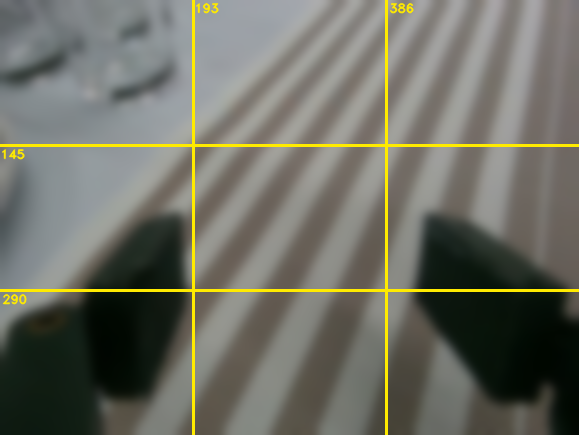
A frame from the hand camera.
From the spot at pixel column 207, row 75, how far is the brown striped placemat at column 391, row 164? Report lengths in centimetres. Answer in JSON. {"estimate_cm": 12.9}
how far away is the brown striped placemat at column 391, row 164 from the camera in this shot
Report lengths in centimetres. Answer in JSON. {"estimate_cm": 17.5}
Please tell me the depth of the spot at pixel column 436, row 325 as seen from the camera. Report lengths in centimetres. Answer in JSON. {"estimate_cm": 9.1}
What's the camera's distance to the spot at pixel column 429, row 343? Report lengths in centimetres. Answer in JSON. {"estimate_cm": 12.2}
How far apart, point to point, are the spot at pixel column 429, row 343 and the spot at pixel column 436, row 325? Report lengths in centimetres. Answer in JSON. {"estimate_cm": 3.5}
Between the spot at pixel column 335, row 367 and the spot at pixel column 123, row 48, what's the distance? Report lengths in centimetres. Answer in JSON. {"estimate_cm": 18.3}
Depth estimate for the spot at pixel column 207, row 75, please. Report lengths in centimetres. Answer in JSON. {"estimate_cm": 23.6}
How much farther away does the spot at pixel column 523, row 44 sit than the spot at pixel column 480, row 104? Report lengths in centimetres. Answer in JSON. {"estimate_cm": 3.4}
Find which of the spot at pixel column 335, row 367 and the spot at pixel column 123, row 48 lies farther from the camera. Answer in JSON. {"estimate": "spot at pixel column 123, row 48"}
